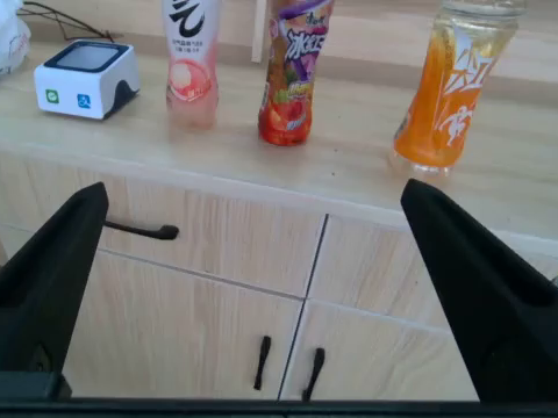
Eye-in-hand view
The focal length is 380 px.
### need width of the scanner
Answer in a sentence.
From the image, the width of the scanner is estimated at 13.8 cm.

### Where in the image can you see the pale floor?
I can't tell, because I don't see any pale floor.

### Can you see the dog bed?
nope

